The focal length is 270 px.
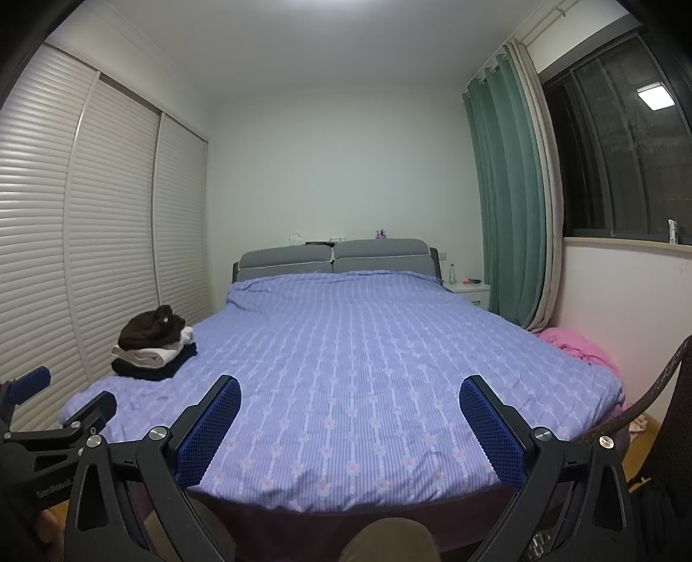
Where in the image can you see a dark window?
(614,138)

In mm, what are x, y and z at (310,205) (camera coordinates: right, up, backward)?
(-369, 908, -2520)

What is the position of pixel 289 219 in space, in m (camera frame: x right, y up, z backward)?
(-0.578, 0.767, -2.542)

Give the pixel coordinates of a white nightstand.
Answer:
(469, 292)

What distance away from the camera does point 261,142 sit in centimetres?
239.9

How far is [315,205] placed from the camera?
251.9 centimetres

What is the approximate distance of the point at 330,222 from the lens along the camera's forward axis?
2.545 m

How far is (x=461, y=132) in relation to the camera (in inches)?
90.84

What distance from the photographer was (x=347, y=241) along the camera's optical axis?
2.434 metres

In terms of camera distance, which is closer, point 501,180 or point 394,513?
point 394,513

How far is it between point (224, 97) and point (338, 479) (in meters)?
3.457

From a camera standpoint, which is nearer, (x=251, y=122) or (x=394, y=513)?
(x=394, y=513)

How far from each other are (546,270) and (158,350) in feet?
6.960

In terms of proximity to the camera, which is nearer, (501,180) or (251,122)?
(501,180)

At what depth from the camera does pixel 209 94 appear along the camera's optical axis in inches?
80.62

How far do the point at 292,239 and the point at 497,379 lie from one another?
2.313 m

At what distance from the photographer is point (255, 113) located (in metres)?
2.330

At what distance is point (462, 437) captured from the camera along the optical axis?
445mm

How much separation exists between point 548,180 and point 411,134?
157.4 cm
